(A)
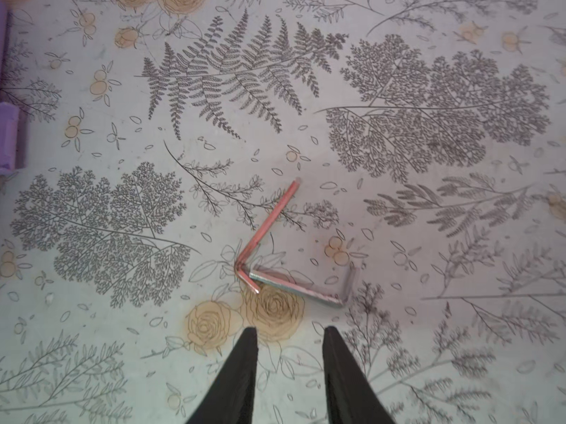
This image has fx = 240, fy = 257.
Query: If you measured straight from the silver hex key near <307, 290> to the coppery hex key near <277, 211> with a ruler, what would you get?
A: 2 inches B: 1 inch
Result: A
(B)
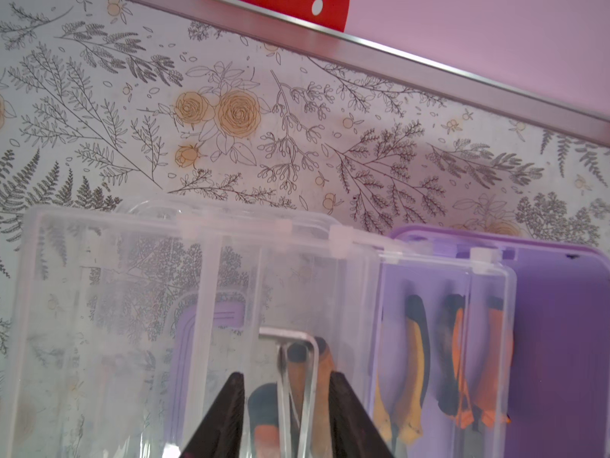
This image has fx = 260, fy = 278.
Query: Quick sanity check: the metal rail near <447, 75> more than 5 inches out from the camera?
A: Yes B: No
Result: A
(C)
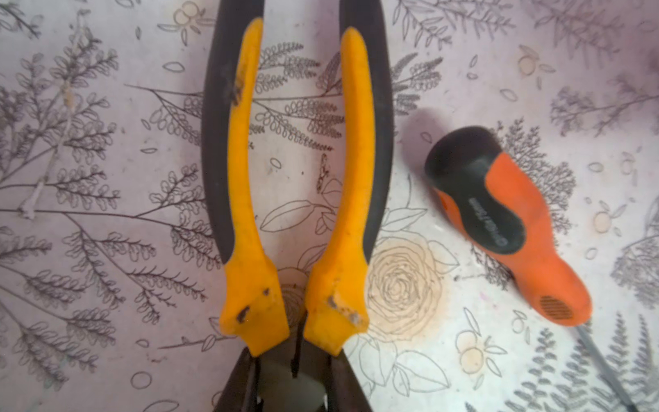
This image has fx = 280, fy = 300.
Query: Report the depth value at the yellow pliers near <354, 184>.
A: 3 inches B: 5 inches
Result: A
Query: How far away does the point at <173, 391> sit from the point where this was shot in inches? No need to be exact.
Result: 3 inches
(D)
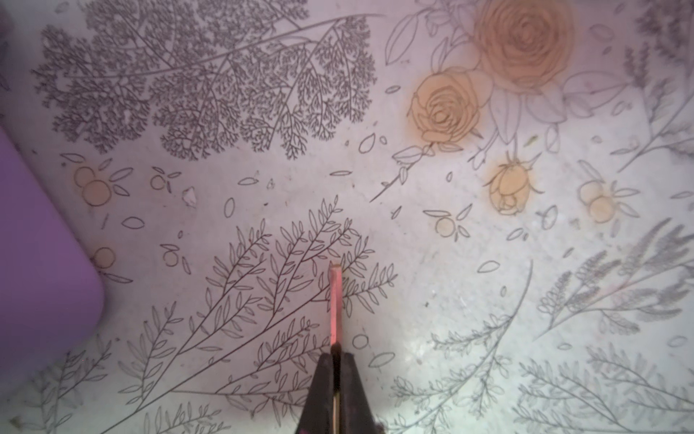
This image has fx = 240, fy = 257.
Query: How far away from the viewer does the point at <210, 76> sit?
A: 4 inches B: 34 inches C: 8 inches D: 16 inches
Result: A
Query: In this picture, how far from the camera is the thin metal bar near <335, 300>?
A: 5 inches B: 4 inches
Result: B
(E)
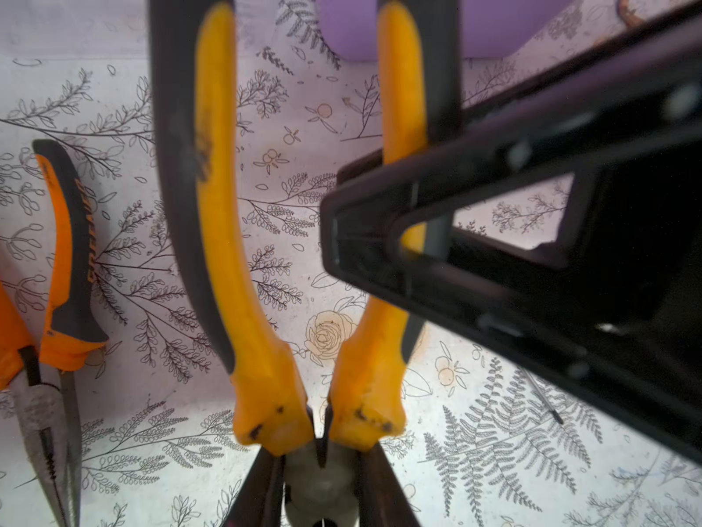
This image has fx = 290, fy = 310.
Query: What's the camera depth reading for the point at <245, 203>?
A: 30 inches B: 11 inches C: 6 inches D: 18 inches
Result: C
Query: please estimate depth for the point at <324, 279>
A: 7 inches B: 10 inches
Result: A
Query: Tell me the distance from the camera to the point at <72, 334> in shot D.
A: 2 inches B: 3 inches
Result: B
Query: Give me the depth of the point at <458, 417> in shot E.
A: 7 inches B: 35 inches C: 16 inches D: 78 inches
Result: A
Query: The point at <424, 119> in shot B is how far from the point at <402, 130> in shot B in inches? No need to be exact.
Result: 1 inch
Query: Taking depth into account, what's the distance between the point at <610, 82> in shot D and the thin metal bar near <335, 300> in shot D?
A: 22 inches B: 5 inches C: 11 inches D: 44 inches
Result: B
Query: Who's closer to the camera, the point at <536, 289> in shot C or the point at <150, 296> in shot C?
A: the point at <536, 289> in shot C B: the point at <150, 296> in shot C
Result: B
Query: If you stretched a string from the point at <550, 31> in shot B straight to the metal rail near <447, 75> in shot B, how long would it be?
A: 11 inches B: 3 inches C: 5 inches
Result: B
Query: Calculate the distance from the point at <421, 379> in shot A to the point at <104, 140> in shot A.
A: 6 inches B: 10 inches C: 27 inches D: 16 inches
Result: B
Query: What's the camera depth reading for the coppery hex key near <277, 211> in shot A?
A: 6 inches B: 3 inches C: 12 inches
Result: A
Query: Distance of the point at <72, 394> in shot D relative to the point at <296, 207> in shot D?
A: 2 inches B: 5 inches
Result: B
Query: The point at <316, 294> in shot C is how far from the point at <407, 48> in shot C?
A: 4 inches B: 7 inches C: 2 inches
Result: A
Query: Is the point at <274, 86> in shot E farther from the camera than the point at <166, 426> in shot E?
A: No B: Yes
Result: B
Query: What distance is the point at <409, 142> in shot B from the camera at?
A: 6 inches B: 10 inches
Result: B
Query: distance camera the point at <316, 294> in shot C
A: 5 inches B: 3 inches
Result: B
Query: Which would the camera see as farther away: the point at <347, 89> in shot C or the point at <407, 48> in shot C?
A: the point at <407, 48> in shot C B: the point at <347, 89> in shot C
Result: A
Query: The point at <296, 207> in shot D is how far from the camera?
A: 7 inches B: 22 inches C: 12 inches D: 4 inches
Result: D
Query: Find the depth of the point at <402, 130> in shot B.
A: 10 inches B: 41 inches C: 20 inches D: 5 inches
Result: A
